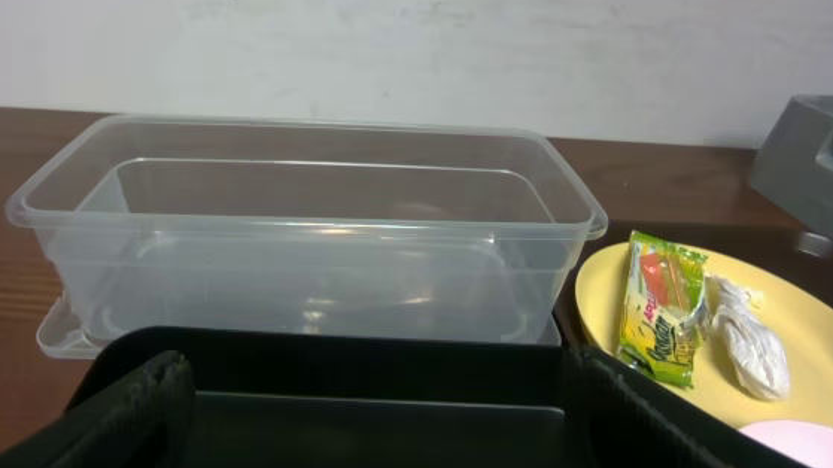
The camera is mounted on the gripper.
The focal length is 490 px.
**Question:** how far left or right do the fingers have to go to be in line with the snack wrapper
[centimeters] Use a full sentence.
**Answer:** The side-to-side move that centers the gripper on the snack wrapper is 20.0 centimeters right.

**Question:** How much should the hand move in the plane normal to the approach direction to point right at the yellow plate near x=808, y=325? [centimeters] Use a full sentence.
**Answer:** The in-plane displacement from the gripper axis to the yellow plate near x=808, y=325 amounts to 30.3 centimeters right and 15.1 centimeters down.

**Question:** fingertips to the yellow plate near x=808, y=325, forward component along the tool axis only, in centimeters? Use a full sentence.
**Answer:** Measured along the approach axis, the fingertips are short of the yellow plate by 19.1 centimeters.

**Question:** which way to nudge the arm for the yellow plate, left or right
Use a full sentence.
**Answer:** With respect to the fingers, the yellow plate is located on the right.

